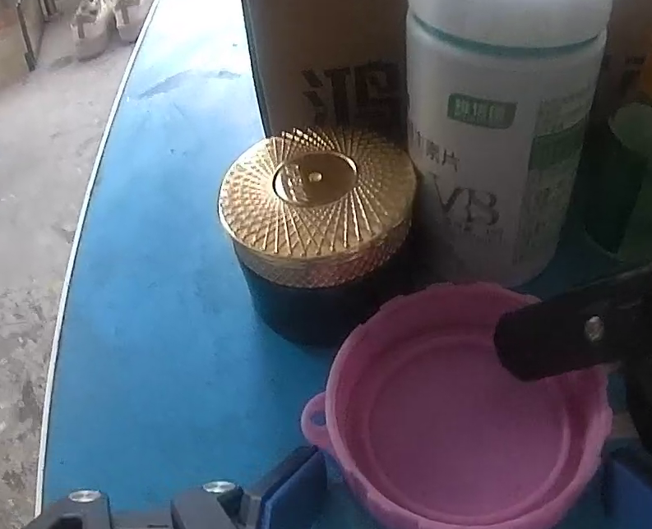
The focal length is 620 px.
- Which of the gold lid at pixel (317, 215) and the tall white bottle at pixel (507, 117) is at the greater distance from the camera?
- The gold lid.
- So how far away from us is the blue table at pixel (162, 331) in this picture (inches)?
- ~7.8 inches.
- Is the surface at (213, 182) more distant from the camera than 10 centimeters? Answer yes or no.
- Yes.
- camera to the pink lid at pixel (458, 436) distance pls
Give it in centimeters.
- ~13.1 centimeters.
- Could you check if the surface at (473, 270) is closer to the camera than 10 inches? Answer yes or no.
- Yes.
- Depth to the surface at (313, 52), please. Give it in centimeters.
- ~17.6 centimeters.
